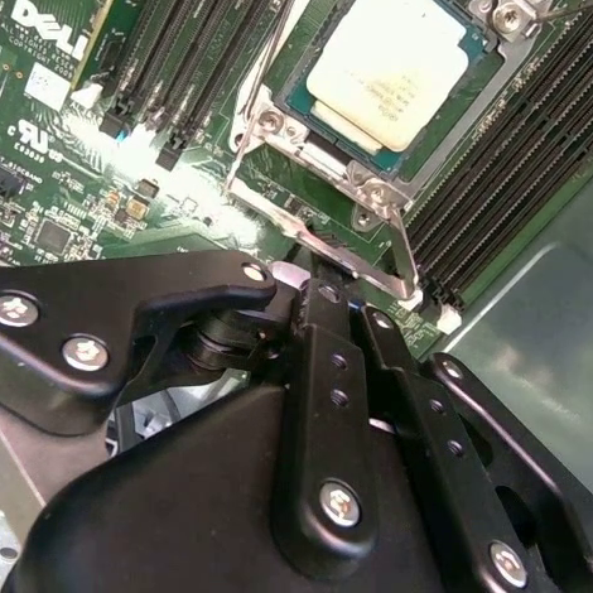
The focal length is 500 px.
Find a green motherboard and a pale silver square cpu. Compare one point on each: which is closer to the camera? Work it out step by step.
Green motherboard: at (52, 153), depth ≈ 18.7 cm
Pale silver square cpu: at (391, 70), depth ≈ 16.6 cm
Comparison: 16.6 < 18.7
Closer to the camera: pale silver square cpu
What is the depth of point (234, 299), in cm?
11.1
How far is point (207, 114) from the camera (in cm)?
18.0
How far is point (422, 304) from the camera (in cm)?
20.1
